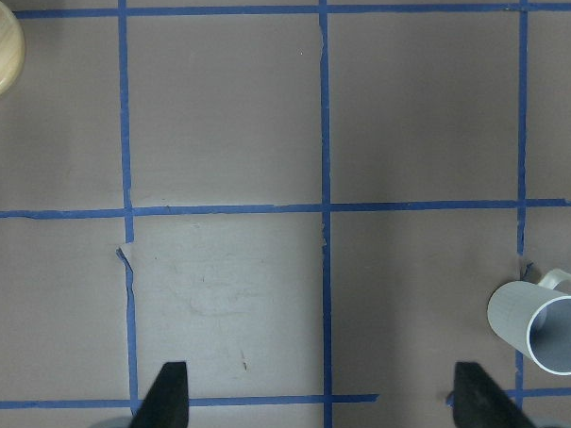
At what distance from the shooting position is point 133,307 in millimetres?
533

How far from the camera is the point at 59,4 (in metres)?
0.516

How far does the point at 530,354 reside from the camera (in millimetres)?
448

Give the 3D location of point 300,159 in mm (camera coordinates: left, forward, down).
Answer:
(-18, 529, -66)

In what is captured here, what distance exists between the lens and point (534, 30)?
0.528 meters

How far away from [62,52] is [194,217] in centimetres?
25.0

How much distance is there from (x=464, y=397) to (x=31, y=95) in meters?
0.561

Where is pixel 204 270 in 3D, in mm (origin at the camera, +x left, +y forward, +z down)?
(99, 533, 68)

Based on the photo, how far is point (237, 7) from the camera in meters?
0.520

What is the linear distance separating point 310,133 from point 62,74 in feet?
0.993

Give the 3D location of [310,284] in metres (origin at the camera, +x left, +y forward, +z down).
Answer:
(-0.030, 0.536, 0.086)

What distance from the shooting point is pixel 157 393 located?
123 mm

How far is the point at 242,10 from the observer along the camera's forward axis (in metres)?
0.521

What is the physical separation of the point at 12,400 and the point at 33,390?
0.095 feet

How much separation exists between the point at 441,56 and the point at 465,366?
1.554 ft

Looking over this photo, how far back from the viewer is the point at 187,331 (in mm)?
535

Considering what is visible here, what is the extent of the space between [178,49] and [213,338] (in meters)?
0.352

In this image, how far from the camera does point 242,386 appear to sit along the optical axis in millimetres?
540
